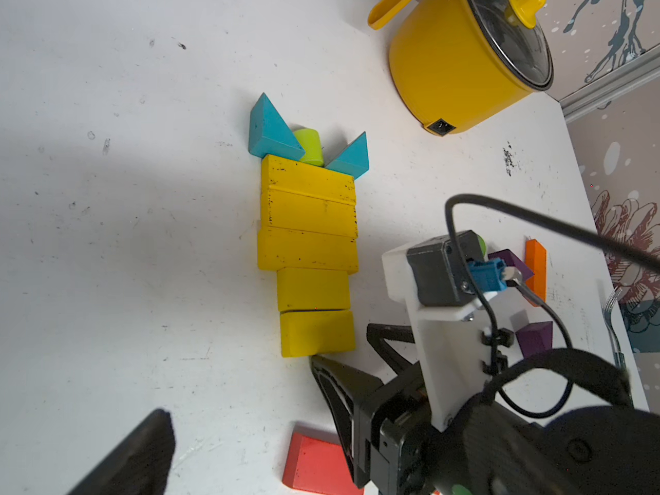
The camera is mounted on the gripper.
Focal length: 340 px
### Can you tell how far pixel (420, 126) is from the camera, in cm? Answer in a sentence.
In this image, the depth of pixel (420, 126) is roughly 44.7 cm.

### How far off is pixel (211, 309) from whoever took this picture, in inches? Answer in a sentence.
The z-distance from the camera to pixel (211, 309) is 9.6 in.

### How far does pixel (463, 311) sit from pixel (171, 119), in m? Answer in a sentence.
Between pixel (171, 119) and pixel (463, 311), the distance is 0.239 m.

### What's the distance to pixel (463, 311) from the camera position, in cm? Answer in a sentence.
The z-distance from the camera to pixel (463, 311) is 17.2 cm.

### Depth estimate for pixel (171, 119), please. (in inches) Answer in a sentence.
Pixel (171, 119) sits 10.2 in from the camera.

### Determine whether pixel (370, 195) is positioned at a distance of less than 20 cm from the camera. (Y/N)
N.

